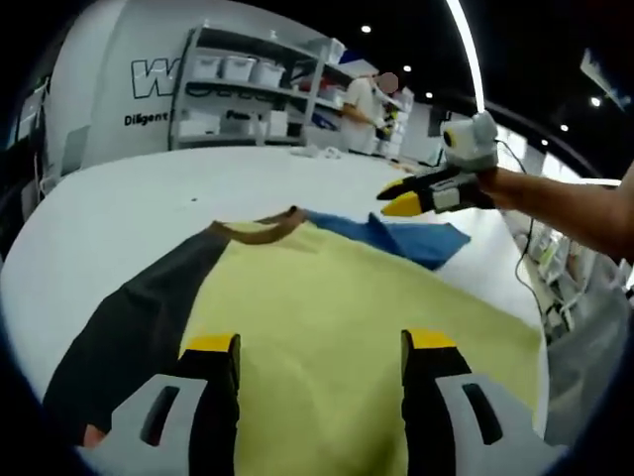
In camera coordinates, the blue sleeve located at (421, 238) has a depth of 14.0 in.
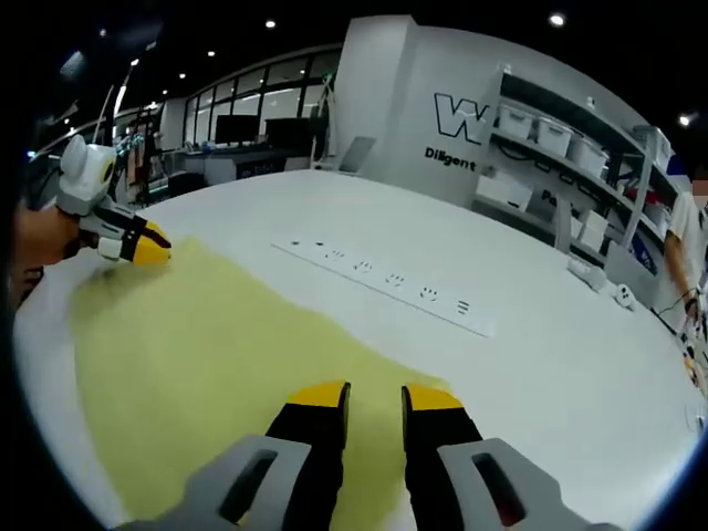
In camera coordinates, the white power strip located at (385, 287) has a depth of 10.2 in.
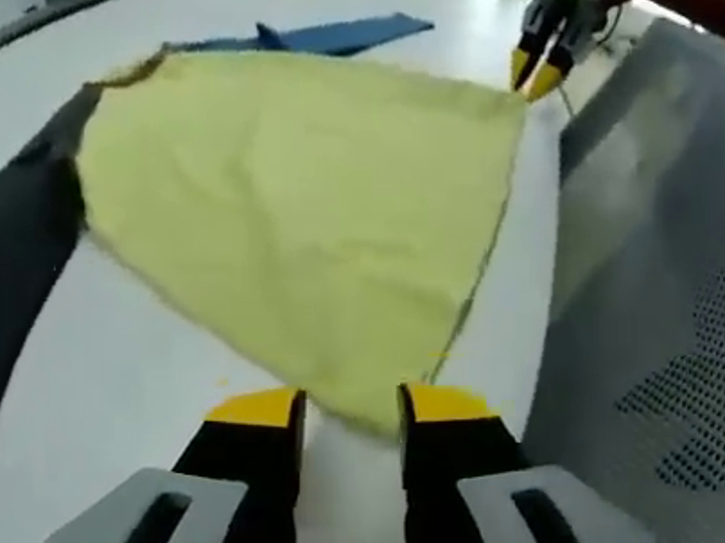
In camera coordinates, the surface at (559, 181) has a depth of 11.8 in.
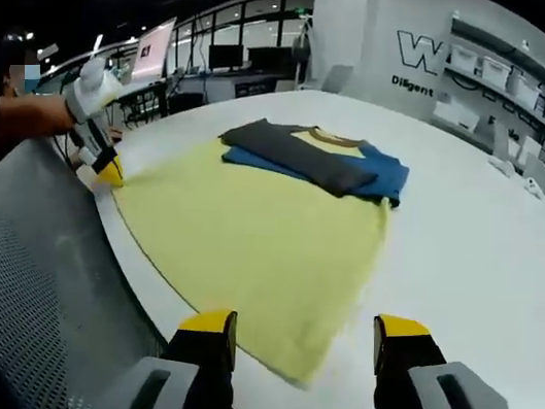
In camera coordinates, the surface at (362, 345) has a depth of 5.0 in.
